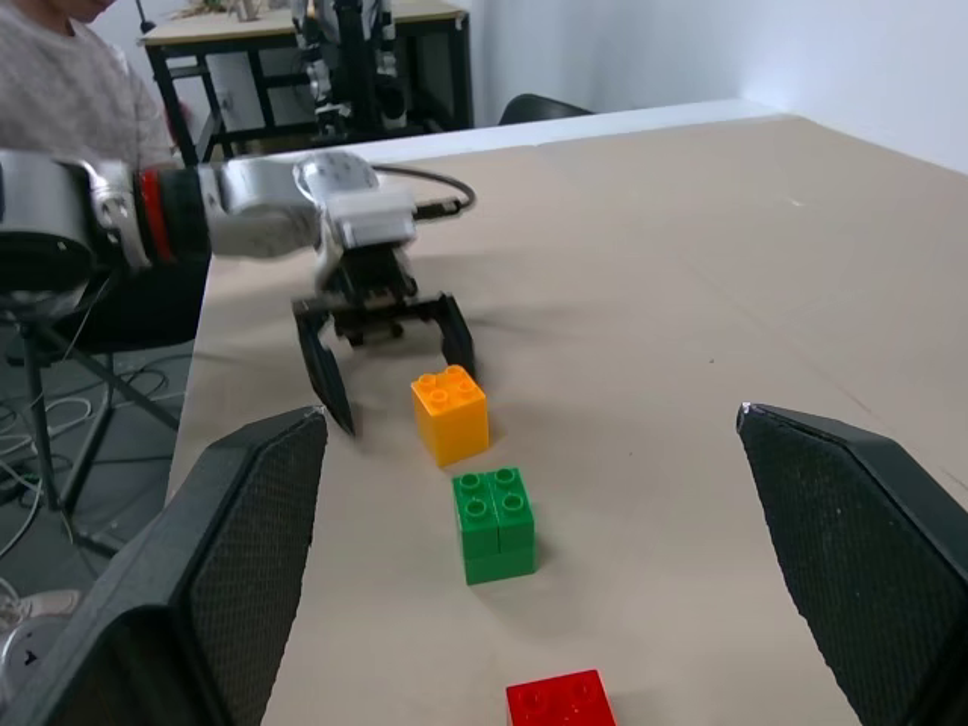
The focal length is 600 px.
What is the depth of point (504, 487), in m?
0.248
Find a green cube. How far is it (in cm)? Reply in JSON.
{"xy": [472, 492], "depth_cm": 24.6}
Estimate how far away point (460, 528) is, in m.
0.234
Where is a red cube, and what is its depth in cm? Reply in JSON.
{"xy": [572, 699], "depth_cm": 17.6}
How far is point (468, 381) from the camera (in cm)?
30.6
